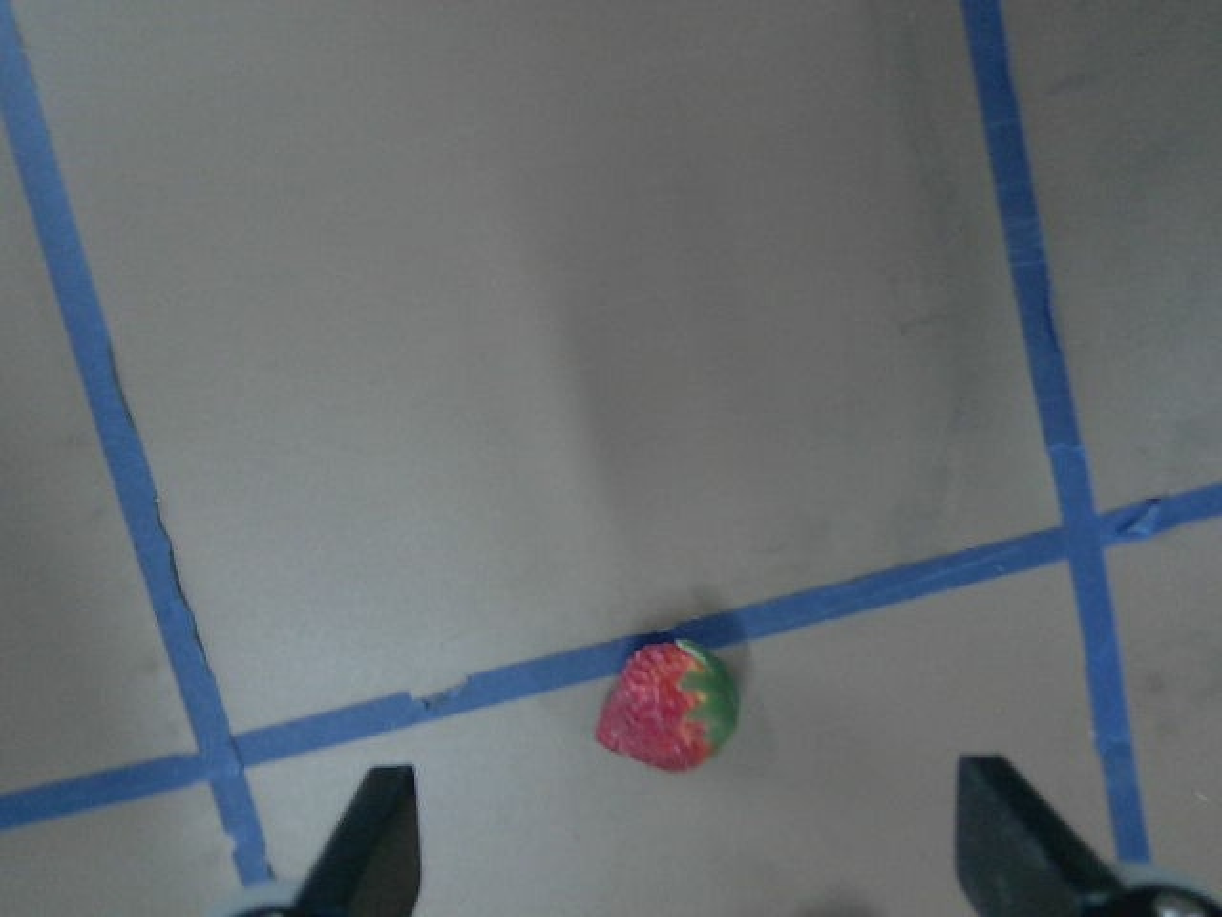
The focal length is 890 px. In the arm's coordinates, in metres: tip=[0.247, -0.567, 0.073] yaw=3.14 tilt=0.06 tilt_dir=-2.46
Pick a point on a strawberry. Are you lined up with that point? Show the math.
Strawberry: pixel (669, 705)
Going straight down, the gripper lands at: (654, 676)
Gap right in the picture ≈ 0.003 m
Gap up in the picture ≈ -0.006 m
Picture right, in the arm's axes = (cos(yaw), sin(yaw)) = (cos(3.14), sin(3.14)) = (-1.000, 0.002)
Picture up, in the arm's axes = (-sin(yaw), cos(yaw)) = (-0.002, -1.000)
Move = gap right × picture right + gap up × picture up = 0.003 × (-1.000, 0.002) + (-0.006) × (-0.002, -1.000) = (-0.003, 0.006) m
Goal = tip + move = (0.247, -0.567) + (-0.003, 0.006) = (0.244, -0.561) m
Length of the move = √((-0.003)² + 0.006²) = 0.007 m
Lined up (within 0.02 m)? 0.007 < 0.02, so yes
